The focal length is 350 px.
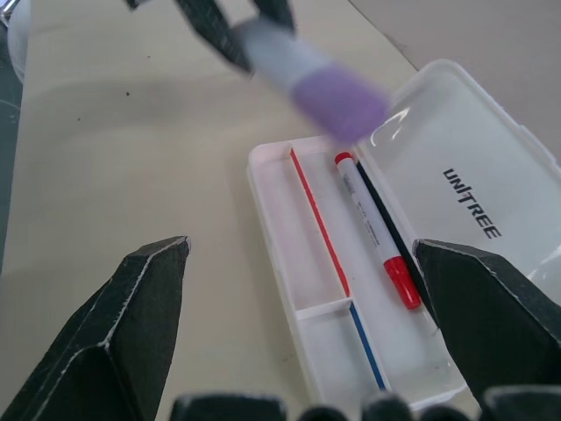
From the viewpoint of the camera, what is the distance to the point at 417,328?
0.211 m

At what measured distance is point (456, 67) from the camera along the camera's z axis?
223mm

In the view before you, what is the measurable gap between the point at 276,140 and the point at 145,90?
15.2 cm

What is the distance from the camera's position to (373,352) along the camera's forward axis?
0.202m

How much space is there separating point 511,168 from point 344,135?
0.101 metres

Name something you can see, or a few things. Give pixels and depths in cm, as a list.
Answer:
- thin red pen [402,282]: 21.7 cm
- blue pen [365,344]: 20.5 cm
- red marker [376,231]: 24.1 cm

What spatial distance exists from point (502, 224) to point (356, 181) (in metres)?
0.099

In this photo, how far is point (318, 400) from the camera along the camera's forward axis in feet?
0.628

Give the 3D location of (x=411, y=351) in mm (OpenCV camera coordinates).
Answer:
(79, 83, 204)

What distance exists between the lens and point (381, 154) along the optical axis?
0.861ft

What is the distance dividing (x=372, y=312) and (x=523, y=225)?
9.7cm

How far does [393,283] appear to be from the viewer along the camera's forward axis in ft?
0.744

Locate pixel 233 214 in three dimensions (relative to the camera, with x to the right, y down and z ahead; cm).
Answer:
(-3.3, 0.2, 26.0)

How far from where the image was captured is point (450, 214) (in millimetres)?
218

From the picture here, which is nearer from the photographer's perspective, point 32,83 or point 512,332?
point 512,332

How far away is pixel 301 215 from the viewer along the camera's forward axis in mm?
258

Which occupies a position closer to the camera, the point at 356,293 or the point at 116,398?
the point at 116,398

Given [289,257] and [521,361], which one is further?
[289,257]
